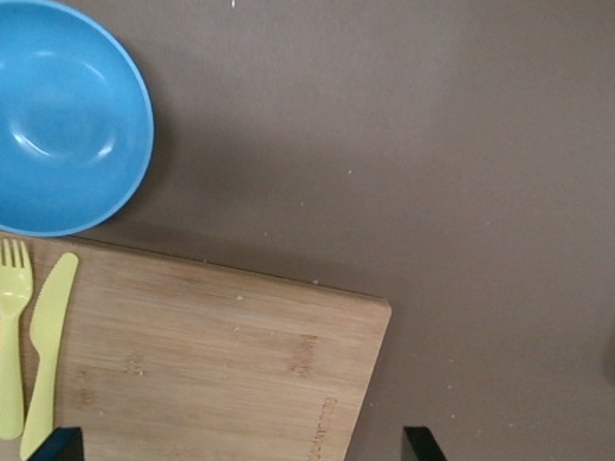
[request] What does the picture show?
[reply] A blue dish sits on a brown surface next to a wooden board with a yellow fork and knife on it.
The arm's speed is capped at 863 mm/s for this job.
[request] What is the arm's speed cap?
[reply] 863 mm/s
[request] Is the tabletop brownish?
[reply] Yes, the tabletop is a brownish colour.
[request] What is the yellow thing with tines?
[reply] A fork
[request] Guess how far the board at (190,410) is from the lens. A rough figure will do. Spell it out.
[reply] four hundred five millimetres
